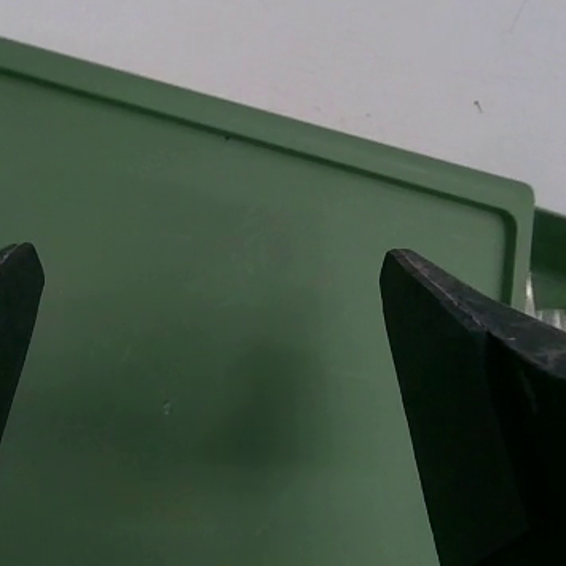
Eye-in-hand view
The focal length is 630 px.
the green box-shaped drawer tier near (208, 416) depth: 0.17 m
